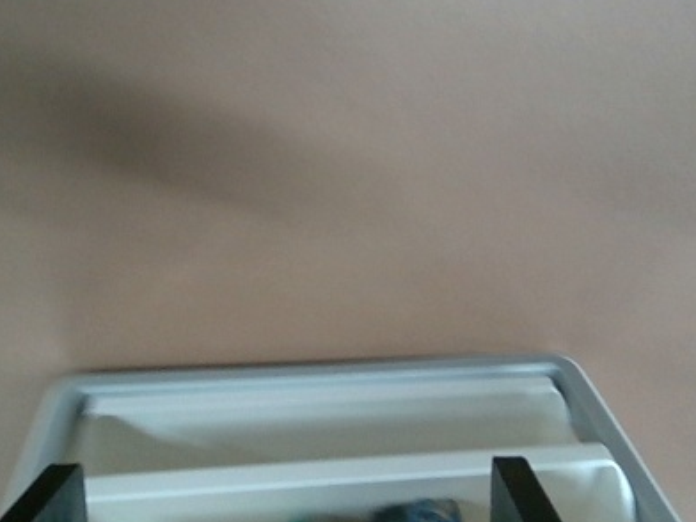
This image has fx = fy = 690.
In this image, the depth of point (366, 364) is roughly 38 cm.
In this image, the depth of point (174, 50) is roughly 28 cm.
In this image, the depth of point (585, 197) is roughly 34 cm.
